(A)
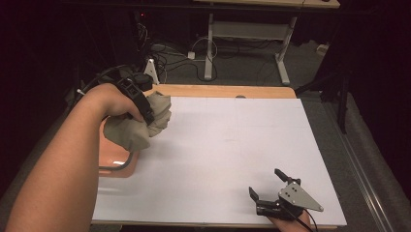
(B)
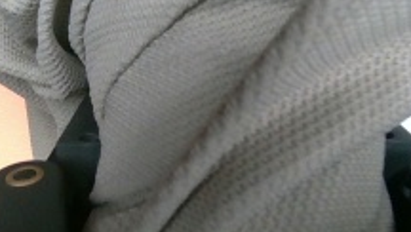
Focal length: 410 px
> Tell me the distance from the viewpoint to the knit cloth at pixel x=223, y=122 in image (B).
64mm
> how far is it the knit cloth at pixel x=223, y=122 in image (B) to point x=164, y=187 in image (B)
14mm
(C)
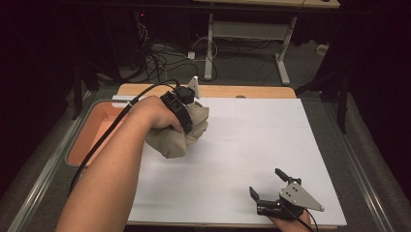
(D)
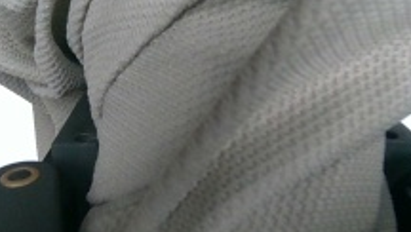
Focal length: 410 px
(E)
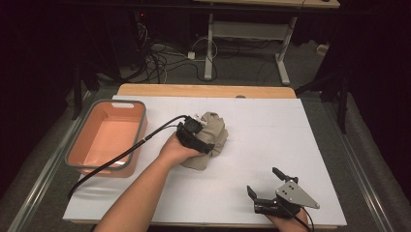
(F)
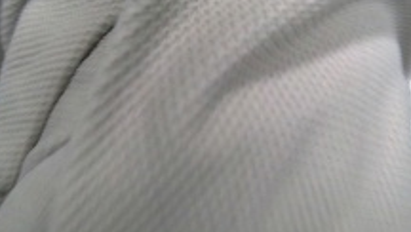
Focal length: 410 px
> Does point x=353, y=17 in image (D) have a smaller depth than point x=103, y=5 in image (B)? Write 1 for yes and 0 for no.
1
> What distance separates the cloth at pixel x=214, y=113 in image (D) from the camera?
67mm
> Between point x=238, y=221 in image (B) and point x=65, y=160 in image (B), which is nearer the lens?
point x=238, y=221 in image (B)
